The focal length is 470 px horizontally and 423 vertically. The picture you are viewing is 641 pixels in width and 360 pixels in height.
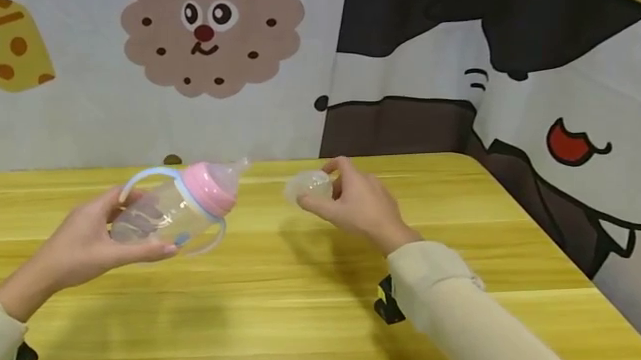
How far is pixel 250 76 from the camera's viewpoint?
754mm

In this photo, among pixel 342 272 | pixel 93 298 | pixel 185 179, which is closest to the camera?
pixel 185 179

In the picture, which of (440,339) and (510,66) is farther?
(510,66)

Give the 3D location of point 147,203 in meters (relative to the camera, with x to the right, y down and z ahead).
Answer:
(-0.187, 0.028, 0.488)

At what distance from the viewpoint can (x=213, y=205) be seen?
0.439 metres

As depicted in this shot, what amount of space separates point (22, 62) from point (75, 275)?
0.448 meters

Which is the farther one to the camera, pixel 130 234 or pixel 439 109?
pixel 439 109

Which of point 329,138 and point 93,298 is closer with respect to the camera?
point 93,298

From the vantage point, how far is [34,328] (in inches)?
19.10

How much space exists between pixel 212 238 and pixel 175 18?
15.46 inches

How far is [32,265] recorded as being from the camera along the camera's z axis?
0.363 meters

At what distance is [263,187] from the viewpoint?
0.796 m

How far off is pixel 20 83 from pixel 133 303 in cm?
42.4

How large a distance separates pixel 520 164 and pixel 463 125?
0.146 metres

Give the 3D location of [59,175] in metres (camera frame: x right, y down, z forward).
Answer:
(-0.459, -0.011, 0.757)

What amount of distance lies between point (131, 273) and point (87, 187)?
9.85 inches

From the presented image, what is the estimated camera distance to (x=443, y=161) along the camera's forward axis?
92.9 cm

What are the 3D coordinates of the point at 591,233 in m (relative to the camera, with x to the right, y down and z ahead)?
(0.355, 0.083, 0.744)

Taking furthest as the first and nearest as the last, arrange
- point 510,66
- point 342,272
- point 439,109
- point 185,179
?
point 439,109 → point 510,66 → point 342,272 → point 185,179

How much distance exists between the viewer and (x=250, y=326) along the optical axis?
1.812 feet

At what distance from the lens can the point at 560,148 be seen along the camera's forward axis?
2.505 ft

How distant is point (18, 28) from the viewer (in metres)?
0.600

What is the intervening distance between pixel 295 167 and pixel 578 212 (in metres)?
0.451
